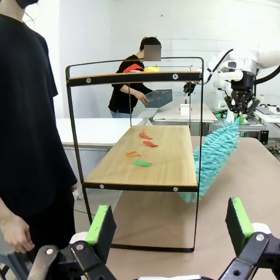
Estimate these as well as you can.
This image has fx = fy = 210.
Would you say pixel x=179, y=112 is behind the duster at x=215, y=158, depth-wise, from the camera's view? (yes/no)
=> Yes.
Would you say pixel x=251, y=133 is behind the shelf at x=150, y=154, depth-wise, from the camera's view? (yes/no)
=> Yes.
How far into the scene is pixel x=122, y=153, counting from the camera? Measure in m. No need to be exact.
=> Looks like 0.48 m.
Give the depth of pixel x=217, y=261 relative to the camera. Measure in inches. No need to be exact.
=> Around 13 in.
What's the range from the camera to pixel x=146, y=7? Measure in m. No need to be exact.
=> About 3.01 m from the camera.
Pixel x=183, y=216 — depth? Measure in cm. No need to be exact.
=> Roughly 49 cm from the viewpoint.
